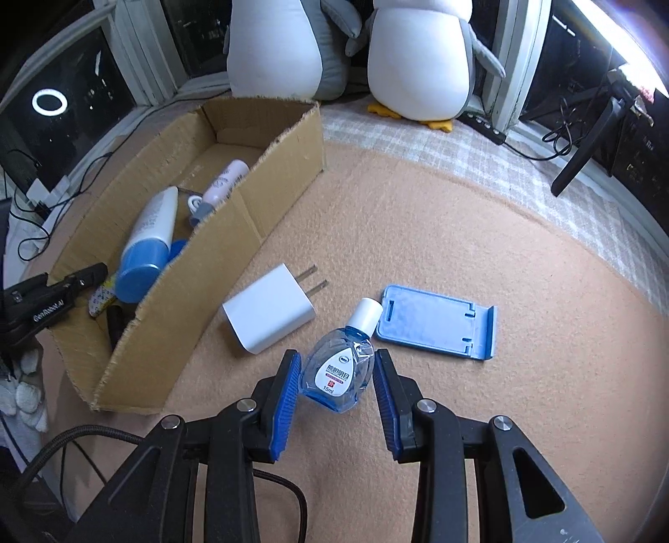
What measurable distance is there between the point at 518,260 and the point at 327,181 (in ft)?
0.573

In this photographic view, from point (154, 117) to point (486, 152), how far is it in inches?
24.55

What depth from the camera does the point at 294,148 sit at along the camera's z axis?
157 millimetres

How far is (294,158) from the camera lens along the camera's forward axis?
0.533ft

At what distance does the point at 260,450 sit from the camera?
0.063 metres

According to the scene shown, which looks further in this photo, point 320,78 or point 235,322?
point 320,78

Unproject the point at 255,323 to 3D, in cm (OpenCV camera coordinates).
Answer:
(-4.5, 1.9, 14.0)

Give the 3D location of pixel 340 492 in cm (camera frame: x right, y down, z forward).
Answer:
(0.3, 11.9, 11.8)

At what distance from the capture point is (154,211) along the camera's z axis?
16.3 centimetres

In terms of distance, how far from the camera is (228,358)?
15.5cm

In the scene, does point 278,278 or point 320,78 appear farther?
point 320,78

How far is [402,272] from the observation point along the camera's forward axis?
0.171 metres

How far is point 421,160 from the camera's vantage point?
0.722 feet

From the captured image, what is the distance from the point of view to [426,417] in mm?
71

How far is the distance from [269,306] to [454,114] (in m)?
0.284

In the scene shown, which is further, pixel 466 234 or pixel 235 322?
pixel 466 234

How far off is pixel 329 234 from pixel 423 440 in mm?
152

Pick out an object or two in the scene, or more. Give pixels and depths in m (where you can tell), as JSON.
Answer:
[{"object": "tan mat", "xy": [460, 217], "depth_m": 0.187}, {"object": "white charger plug", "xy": [268, 318], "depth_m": 0.141}, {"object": "pink tube", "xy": [224, 182], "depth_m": 0.179}, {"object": "blue phone stand", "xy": [439, 322], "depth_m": 0.151}, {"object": "black stand", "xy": [586, 146]}, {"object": "blue cap", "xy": [142, 266], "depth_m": 0.124}]
